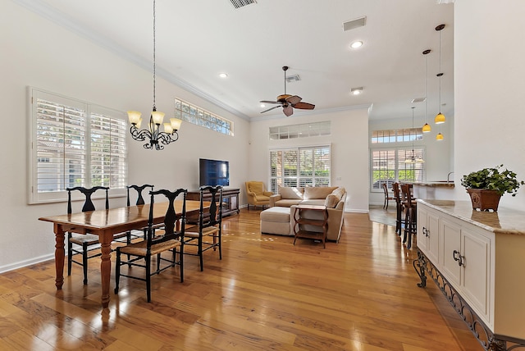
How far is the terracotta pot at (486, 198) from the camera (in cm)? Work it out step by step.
Edges: (467, 192), (501, 195)
Actual span ≈ 25.3 cm
Apparent span = √((501 − 467)² + (195 − 192)²) = 34 px
Focal length ≈ 210 px
Distance = focal length × actual span / apparent span = 210 × 25.3 / 34 = 156.3 cm
